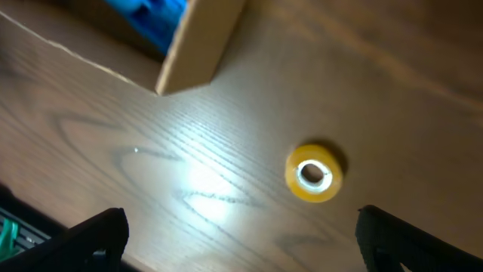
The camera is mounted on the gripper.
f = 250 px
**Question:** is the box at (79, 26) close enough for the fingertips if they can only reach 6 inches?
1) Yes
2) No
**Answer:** 2

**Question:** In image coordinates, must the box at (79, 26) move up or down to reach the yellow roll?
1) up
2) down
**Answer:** 2

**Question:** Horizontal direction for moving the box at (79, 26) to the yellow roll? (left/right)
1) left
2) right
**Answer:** 2

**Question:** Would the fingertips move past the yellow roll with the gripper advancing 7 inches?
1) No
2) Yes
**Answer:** 2

